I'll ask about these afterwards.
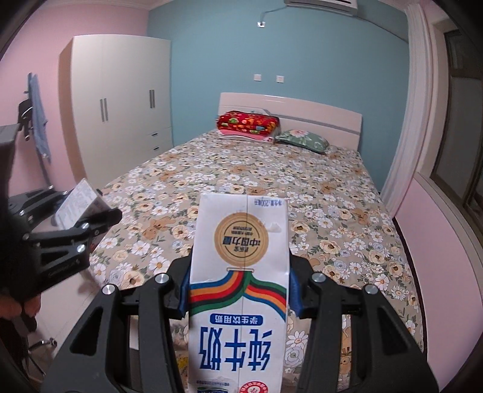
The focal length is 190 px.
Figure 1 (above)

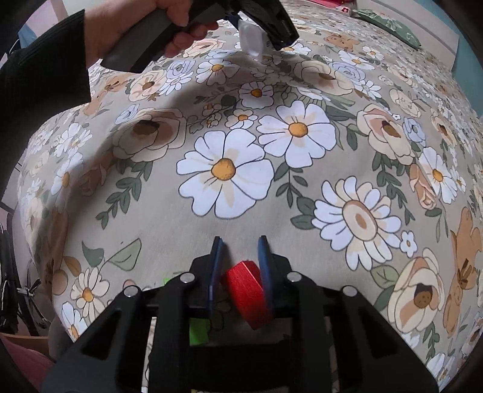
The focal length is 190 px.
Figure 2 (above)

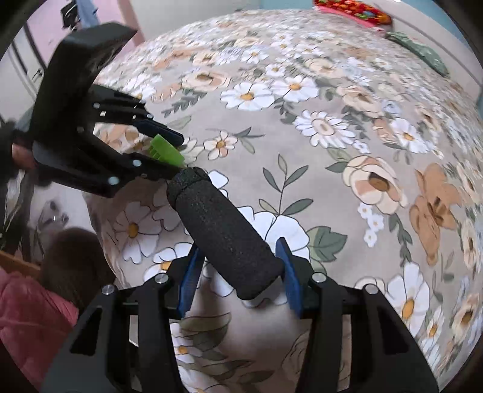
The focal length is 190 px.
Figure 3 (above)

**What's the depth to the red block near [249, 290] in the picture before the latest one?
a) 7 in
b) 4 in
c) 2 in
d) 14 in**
b

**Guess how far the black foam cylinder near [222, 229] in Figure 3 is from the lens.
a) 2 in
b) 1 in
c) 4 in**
c

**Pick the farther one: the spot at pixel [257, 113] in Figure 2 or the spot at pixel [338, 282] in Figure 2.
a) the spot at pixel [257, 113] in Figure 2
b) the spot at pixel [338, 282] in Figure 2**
a

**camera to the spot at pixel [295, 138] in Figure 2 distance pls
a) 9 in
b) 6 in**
b

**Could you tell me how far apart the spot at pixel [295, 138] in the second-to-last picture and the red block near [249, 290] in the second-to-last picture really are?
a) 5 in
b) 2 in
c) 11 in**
a

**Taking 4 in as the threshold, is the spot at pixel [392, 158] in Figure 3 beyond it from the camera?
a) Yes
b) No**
a

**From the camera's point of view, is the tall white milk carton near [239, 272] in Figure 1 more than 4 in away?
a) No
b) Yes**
a

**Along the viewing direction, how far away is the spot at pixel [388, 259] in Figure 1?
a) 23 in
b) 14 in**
a

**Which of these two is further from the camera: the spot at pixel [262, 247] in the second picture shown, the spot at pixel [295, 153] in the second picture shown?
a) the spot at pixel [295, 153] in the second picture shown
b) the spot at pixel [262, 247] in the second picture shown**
a

